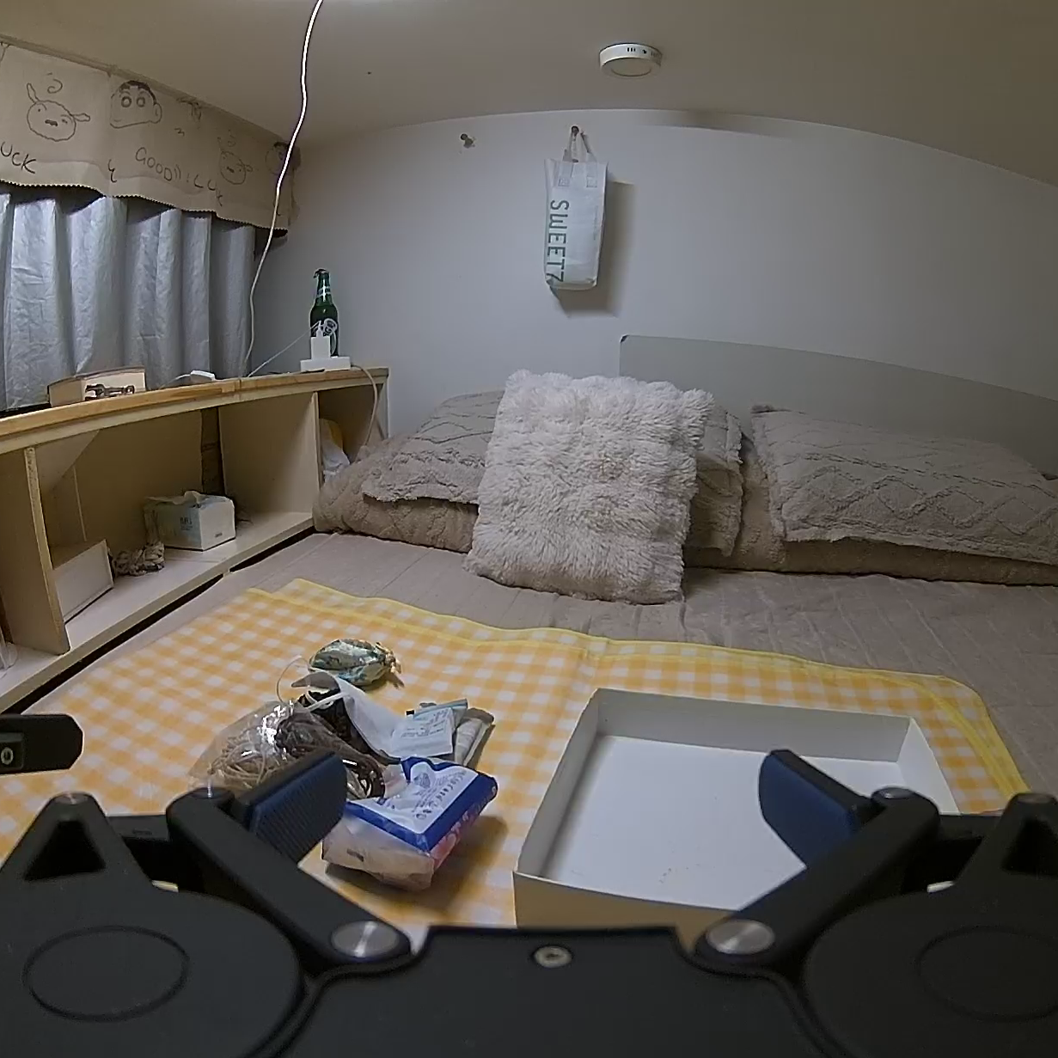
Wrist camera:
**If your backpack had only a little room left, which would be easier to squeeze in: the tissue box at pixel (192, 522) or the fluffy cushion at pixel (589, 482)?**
The tissue box.

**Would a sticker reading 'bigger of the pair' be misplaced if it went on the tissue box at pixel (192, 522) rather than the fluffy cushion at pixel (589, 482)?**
Yes.

